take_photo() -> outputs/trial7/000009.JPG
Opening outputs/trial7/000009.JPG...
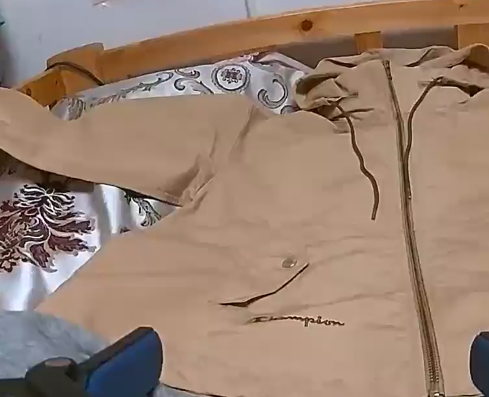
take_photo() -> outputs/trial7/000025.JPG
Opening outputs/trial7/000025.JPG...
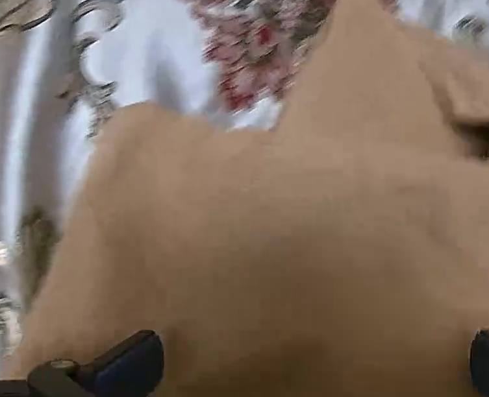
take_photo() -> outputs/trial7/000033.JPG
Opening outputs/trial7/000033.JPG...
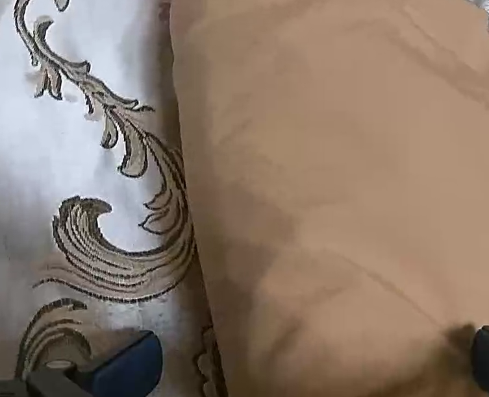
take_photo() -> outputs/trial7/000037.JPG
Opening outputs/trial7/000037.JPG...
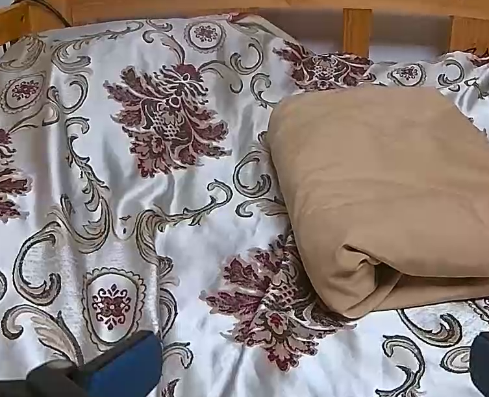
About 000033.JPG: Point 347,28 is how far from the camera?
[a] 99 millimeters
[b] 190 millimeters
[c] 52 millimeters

b

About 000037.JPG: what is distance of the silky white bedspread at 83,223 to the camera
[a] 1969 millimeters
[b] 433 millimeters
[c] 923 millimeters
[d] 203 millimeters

b

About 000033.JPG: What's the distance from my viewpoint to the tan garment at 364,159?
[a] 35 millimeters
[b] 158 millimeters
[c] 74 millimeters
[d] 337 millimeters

b

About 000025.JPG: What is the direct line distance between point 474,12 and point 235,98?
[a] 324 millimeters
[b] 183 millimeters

b

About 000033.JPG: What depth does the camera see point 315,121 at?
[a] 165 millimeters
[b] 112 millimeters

a

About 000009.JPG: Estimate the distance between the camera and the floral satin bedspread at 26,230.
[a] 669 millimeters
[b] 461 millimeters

b

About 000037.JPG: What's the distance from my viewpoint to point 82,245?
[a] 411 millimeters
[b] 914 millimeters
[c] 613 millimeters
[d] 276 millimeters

a

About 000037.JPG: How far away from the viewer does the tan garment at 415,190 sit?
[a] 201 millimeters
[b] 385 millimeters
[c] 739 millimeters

b

